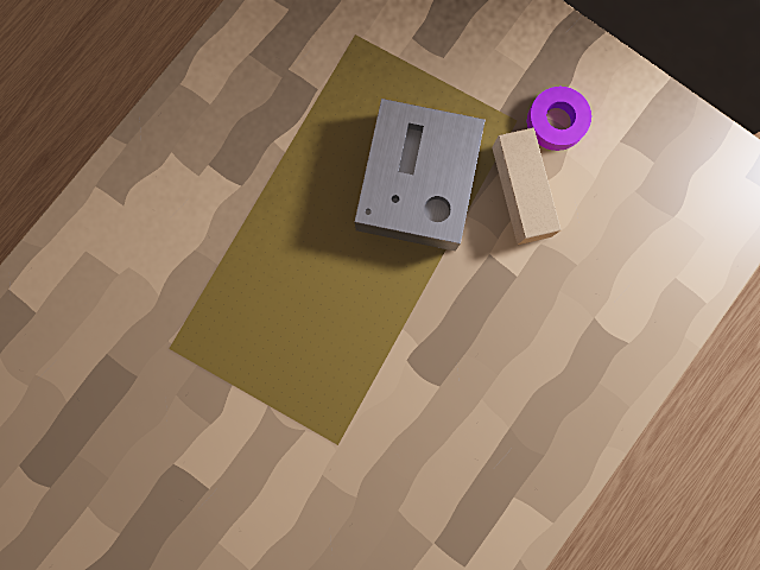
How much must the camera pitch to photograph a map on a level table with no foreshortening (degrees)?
7 deg.
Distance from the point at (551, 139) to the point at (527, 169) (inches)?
2 inches.
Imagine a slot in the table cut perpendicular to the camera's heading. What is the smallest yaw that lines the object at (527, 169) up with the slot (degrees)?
77 deg.
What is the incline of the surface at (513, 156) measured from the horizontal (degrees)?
0 deg.
